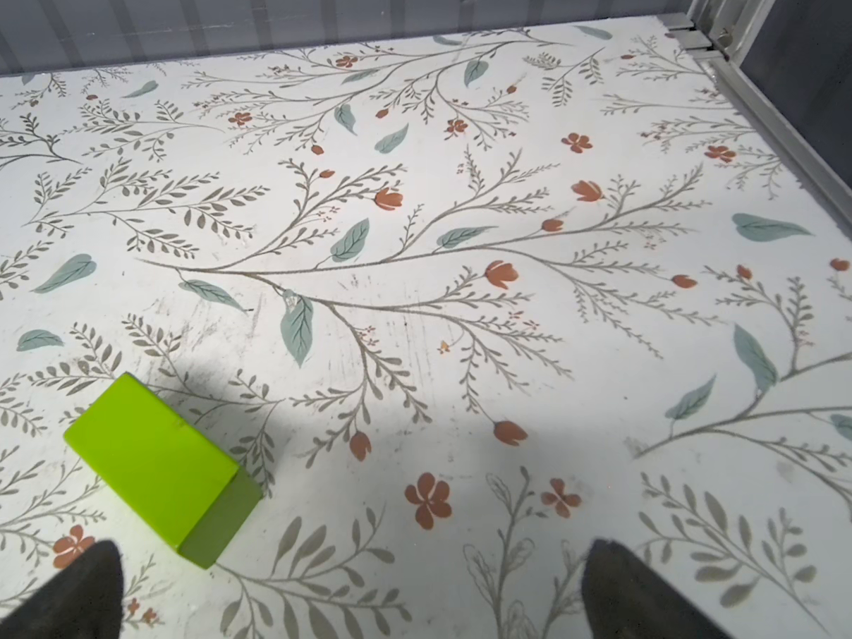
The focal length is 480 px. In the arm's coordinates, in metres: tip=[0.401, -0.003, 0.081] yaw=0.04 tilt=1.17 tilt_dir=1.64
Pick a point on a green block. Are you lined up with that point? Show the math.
Green block: pixel (180, 482)
Spot straight below the gripper: (374, 631)
Gap right in the picture ≈ -0.061 m
Gap up in the picture ≈ 0.034 m
Picture right, in the arm's axes = (cos(yaw), sin(yaw)) = (cos(0.04), sin(0.04)) = (0.999, 0.040)
Picture up, in the arm's axes = (-sin(yaw), cos(yaw)) = (-0.040, 0.999)
Move = gap right * picture right + gap up * picture up = -0.061 * (0.999, 0.040) + 0.034 * (-0.040, 0.999) = (-0.062, 0.032) m
Target = tip + move = (0.401, -0.003) + (-0.062, 0.032) = (0.339, 0.029) m
Length of the move = sqrt((-0.062)^2 + 0.032^2) = 0.070 m
Lined up (within 0.02 m)? 0.070 >= 0.02, so no
